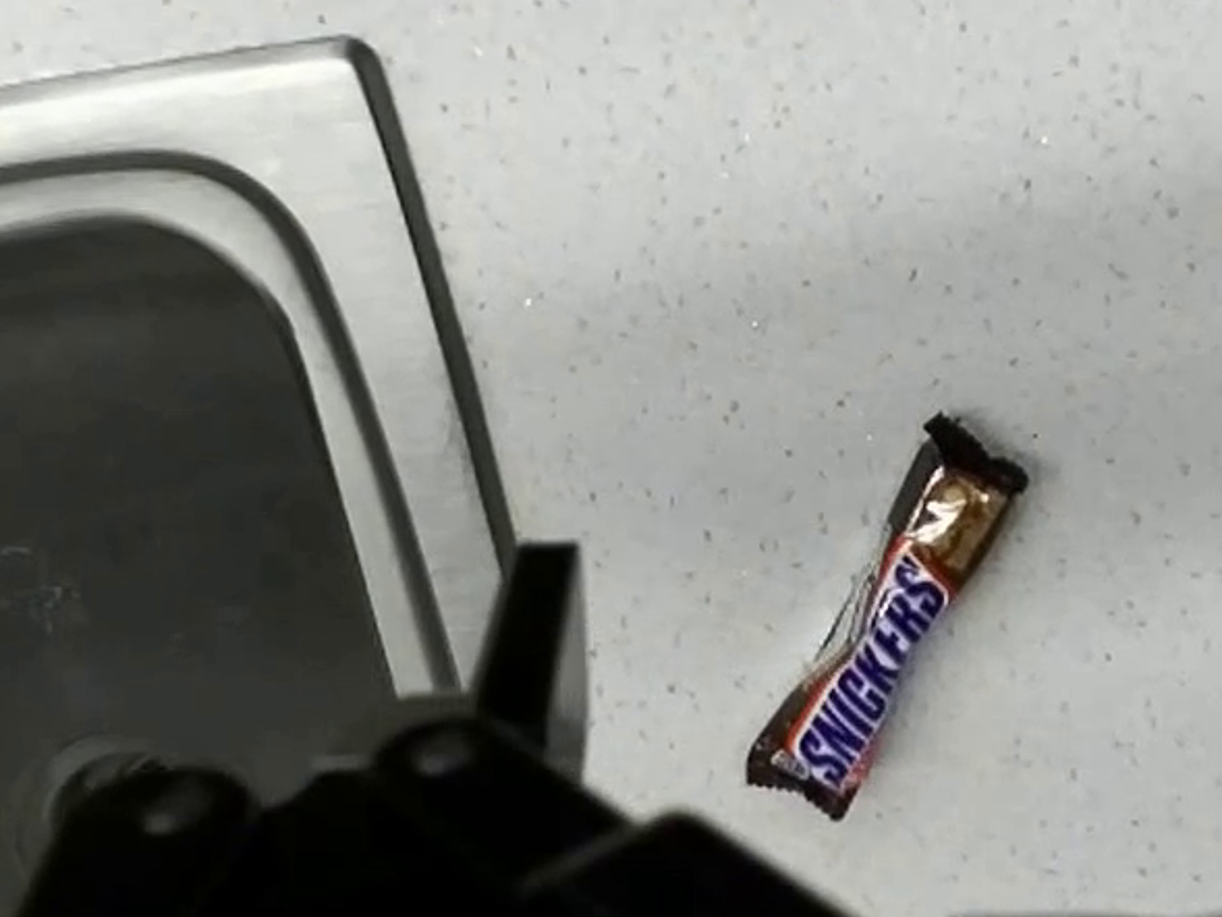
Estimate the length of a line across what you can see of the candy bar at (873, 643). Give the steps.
True span ≈ 12.3 cm
Edges: (794, 791), (982, 443)
Apparent span = √((982 − 794)² + (791 − 443)²) = 396 px
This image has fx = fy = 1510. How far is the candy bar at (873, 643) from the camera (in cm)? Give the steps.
Depth = focal length × true span ÷ apparent span = 1510 × 12.3 ÷ 396 = 46.9 cm
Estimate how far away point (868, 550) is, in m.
0.459
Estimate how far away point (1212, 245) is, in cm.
42.5
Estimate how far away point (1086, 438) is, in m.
0.445
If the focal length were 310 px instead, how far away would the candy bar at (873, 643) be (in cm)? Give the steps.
Depth = focal length × true span ÷ apparent span = 310 × 12.3 ÷ 396 = 9.6 cm
